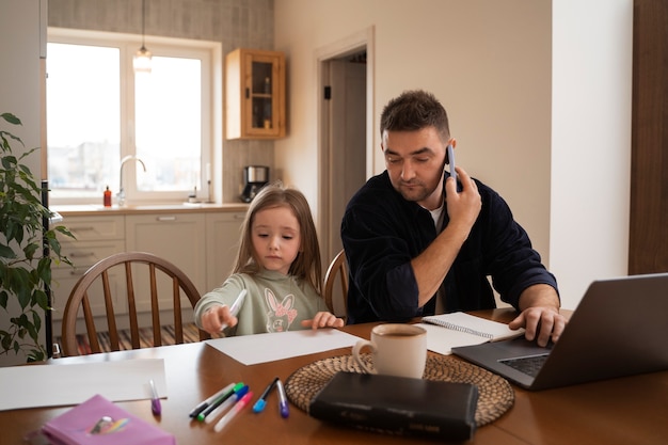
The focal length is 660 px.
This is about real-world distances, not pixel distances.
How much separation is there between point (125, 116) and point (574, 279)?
372 cm

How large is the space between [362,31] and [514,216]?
1.75 meters

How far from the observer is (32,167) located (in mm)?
2637

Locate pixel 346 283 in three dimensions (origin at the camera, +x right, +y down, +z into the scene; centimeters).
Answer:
(4, 19, 208)

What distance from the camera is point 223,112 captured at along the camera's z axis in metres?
5.32

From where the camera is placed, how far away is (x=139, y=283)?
4.64m

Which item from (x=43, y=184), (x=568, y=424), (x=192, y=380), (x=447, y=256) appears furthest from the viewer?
(x=43, y=184)

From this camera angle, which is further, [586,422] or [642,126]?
[642,126]

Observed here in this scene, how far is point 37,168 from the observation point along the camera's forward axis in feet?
8.68

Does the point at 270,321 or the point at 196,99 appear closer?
the point at 270,321

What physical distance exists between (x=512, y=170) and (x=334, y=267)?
1.19 m

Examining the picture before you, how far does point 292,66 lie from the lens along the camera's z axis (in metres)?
5.13

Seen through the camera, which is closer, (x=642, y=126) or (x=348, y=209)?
(x=348, y=209)

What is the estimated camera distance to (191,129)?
5.48 meters

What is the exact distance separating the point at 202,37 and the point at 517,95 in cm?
307

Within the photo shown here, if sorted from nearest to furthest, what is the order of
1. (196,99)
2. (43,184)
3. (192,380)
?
(192,380) → (43,184) → (196,99)

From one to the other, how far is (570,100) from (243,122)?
9.18 ft

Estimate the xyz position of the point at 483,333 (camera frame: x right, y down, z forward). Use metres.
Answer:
(0.31, 0.23, 1.39)

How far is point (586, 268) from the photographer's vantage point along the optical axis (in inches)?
112

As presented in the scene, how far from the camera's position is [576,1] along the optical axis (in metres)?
2.72

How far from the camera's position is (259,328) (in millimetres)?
1684

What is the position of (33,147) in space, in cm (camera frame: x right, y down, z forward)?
(-120, -30, 265)

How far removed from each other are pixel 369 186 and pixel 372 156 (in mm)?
2158
